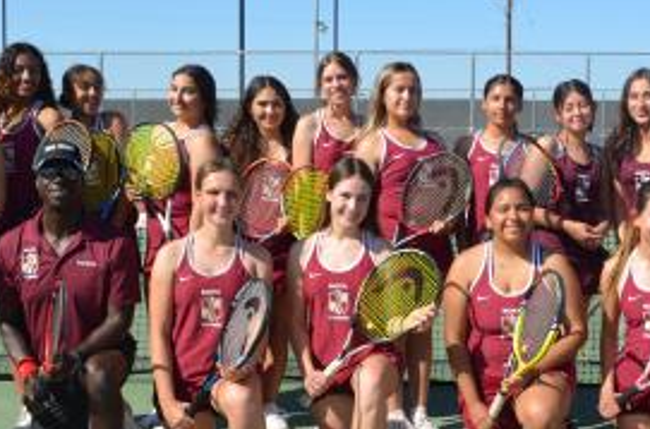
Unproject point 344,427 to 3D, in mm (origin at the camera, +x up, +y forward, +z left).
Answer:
(-823, 4400, -75)

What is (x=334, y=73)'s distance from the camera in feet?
17.0

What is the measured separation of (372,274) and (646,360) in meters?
1.08

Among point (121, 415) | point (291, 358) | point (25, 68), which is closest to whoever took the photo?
point (121, 415)

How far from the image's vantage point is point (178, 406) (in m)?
4.16

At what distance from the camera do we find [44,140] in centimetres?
491

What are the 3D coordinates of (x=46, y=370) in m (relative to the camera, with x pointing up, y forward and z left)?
(-0.56, 4.24, 1.00)

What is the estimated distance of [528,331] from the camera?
408cm

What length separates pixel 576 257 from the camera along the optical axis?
497 centimetres

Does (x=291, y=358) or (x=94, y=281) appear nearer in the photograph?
(x=94, y=281)

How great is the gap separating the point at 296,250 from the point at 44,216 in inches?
37.7

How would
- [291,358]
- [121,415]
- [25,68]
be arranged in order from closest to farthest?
[121,415] < [25,68] < [291,358]

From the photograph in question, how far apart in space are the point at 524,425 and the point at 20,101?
259 centimetres

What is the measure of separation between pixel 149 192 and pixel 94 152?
513 mm

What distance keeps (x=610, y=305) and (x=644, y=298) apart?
0.13 m

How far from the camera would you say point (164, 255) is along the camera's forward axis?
4.30 m

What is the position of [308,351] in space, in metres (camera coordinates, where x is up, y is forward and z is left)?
(-0.52, 4.35, 0.06)

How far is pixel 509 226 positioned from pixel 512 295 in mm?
270

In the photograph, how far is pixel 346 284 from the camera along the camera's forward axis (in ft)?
14.2

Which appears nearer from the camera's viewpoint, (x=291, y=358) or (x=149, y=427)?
(x=149, y=427)

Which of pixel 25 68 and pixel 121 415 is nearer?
pixel 121 415

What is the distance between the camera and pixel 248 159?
5.33 m

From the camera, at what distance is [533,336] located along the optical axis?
407 centimetres
